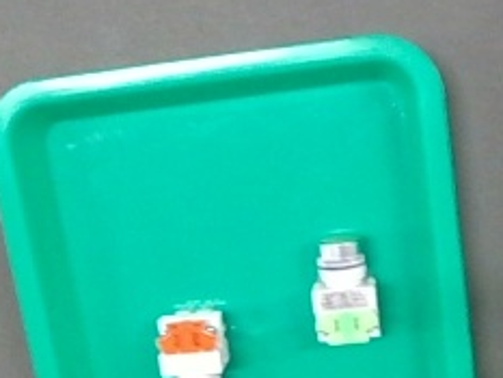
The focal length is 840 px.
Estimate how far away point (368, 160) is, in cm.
50.5
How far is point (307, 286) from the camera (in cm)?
52.2
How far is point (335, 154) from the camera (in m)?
0.504
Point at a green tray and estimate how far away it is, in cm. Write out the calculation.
Position in the image: (165, 186)
Edge pixels: (32, 350), (464, 294)
Apparent size = sqrt((464 - 32)^2 + (350 - 294)^2) = 436 px
Real size: about 26.1 cm
Depth = focal length * real size / apparent size = 840 * 26.1 / 436 = 50.3 cm
